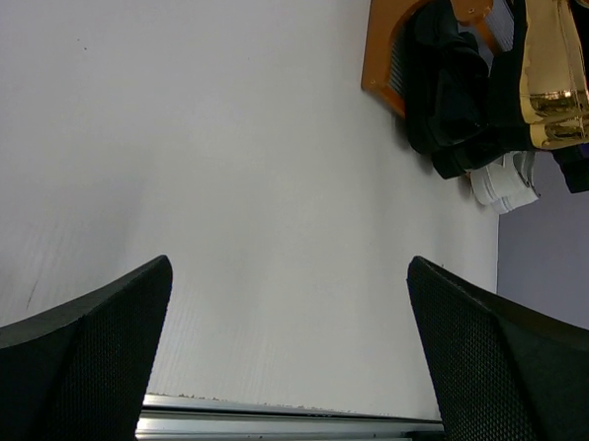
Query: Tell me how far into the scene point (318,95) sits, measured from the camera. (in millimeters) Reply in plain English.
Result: The estimated depth of point (318,95) from the camera is 475mm.
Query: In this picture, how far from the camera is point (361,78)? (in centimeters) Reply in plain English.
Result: The distance from the camera to point (361,78) is 54.3cm.
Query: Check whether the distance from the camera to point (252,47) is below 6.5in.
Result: nope
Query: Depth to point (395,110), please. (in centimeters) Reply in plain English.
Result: The z-distance from the camera to point (395,110) is 57.0cm.
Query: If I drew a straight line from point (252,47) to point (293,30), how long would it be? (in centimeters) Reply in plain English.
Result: Between point (252,47) and point (293,30), the distance is 7.7cm.
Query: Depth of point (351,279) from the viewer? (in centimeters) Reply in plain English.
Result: The camera sees point (351,279) at a depth of 47.8cm.
